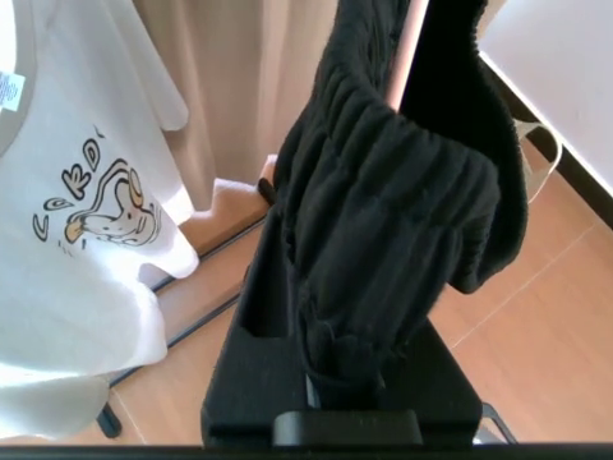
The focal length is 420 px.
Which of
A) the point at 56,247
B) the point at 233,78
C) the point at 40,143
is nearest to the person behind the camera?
the point at 40,143

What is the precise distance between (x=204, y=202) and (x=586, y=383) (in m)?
1.33

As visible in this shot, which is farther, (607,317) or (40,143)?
(607,317)

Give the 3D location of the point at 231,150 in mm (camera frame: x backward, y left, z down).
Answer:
(-1207, 221, -235)

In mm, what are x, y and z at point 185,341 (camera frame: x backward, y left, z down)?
(-1253, 372, 342)

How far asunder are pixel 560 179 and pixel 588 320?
0.52 m

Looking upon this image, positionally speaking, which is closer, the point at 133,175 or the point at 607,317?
the point at 133,175

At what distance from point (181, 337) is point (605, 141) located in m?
1.51

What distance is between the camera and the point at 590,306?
1426 millimetres

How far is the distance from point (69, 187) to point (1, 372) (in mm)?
179

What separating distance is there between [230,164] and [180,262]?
20.69 inches

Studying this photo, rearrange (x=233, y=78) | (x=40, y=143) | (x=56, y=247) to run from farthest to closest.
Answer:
1. (x=233, y=78)
2. (x=56, y=247)
3. (x=40, y=143)

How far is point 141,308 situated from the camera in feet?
2.43

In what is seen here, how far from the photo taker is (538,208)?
5.019 feet

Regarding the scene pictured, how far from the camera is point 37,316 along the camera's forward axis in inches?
15.39

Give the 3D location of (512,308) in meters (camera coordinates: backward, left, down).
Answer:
(-1.398, -0.674, 0.258)

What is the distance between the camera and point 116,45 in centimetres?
45.7

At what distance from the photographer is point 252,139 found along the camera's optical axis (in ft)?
3.91

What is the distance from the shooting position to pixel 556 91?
1489 millimetres

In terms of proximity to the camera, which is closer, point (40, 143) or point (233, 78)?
point (40, 143)

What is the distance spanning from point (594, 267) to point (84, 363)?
1.61 metres

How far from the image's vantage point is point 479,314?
1.38 meters

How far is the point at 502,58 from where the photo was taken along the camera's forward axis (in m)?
1.60
